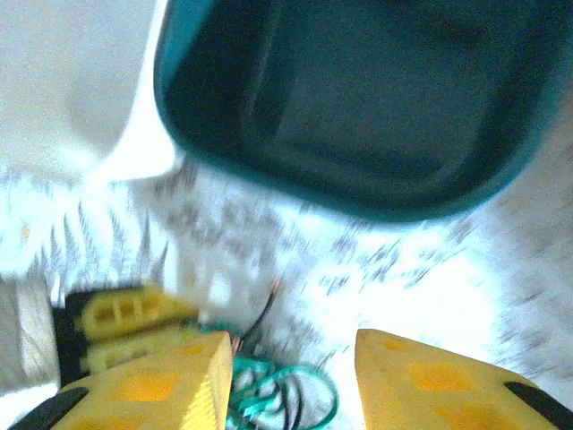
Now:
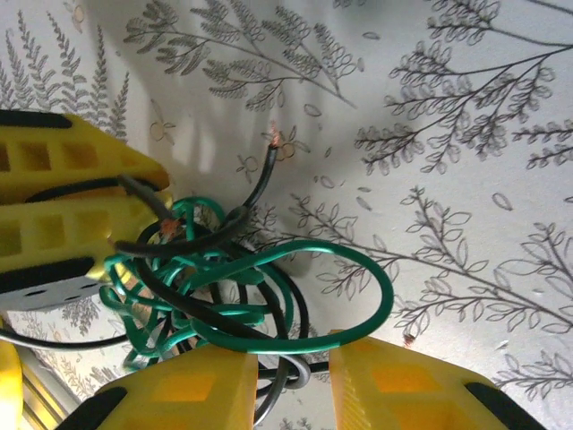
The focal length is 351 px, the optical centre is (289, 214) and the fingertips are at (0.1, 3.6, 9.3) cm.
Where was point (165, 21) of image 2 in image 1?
[196, 216]
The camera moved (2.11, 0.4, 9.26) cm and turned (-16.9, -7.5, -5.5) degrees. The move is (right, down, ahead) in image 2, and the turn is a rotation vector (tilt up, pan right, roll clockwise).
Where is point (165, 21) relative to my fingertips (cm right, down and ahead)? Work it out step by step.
In image 1: (196, 216)
Lens distortion: small
Without the rotation = (196, 216) rotated by (16.9, 7.5, 5.5) degrees = (246, 104)
Disparity in y = 104 - 21 = 83 px
Pixels from centre = 104 - 214 = -110 px
Depth = (focal length * move down - pixels from centre * move ahead) / disparity = (351 * 0.4 - (-110) * 9.26) / 83 = (140.4 - (-1018.6)) / 83 = 1159 / 83 = 14.0 cm
Right of the camera = (x - centre x) * depth / focal length = (165 - 289) * 14.0 / 351 = -4.9 cm
Down from the camera = (y - centre y) * depth / focal length = (21 - 214) * 14.0 / 351 = -7.7 cm
Offset = (right, down, depth) - fingertips = (-4.9, -7.7, 14.0) - (0.1, 3.6, 9.3) = (-5.0, -11.3, 4.7) cm
Between the fingers? no
